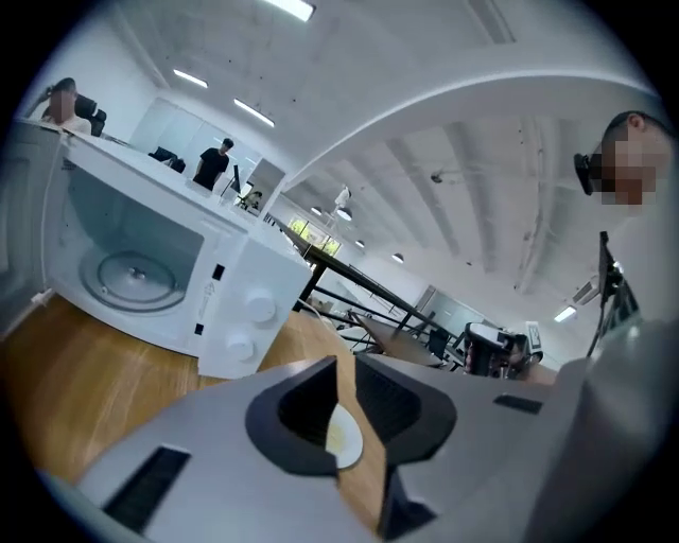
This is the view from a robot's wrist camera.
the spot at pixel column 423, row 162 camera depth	275 cm.
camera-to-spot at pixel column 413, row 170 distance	313 cm.
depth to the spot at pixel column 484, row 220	282 cm.
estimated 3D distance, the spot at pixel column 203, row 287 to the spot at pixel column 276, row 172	563 cm.
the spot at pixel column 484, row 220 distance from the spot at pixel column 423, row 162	186 cm.
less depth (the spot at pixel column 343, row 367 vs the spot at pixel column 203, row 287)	The spot at pixel column 203, row 287.
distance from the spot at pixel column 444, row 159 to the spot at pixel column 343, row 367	362 cm.
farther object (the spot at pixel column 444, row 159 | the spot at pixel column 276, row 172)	The spot at pixel column 276, row 172.
